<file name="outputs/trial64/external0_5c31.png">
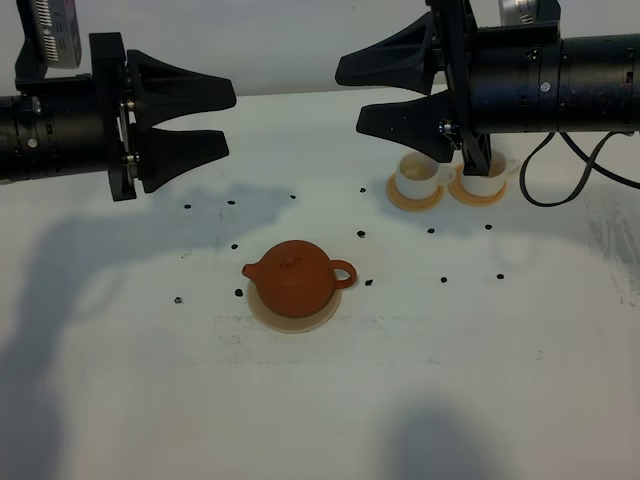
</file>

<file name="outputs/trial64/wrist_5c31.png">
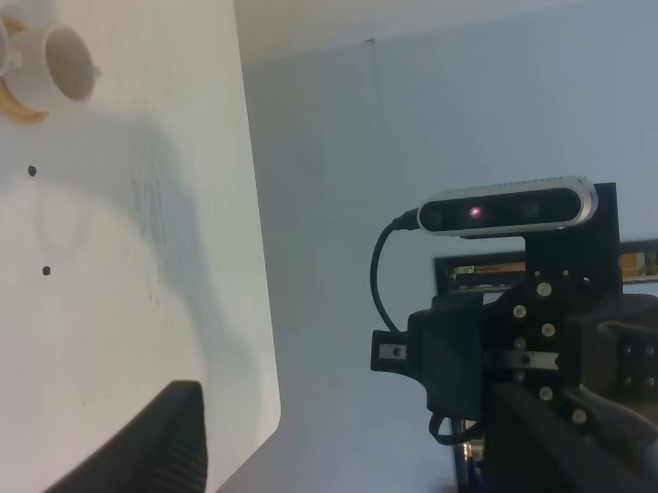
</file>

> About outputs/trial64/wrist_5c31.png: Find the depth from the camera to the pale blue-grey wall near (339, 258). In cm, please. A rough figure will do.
98
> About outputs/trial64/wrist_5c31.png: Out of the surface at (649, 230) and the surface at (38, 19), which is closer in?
surface at (38, 19)
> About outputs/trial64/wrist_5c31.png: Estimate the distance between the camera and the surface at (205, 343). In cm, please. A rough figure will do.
60
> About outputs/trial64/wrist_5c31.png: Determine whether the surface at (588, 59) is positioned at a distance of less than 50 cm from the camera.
no
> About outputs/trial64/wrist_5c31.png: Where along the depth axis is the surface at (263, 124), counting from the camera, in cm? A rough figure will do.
101
